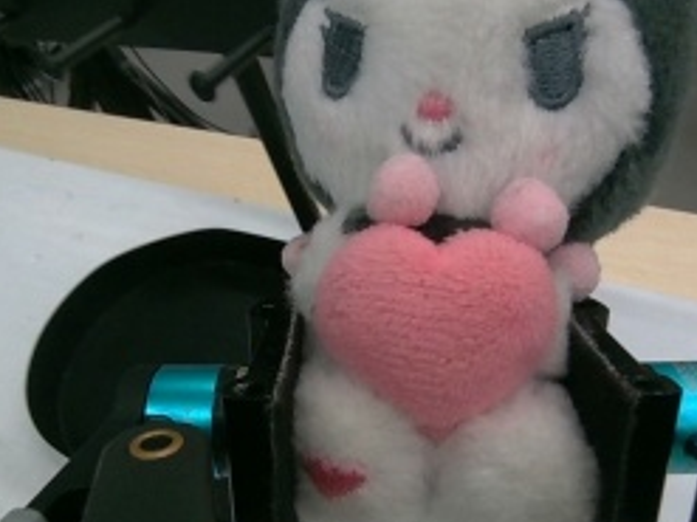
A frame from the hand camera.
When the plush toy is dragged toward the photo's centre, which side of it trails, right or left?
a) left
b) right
b
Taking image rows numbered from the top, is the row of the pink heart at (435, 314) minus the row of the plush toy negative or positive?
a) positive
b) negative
a
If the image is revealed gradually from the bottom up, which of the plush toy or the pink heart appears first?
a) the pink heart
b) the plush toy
a
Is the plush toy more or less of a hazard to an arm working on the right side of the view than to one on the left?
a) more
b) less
a
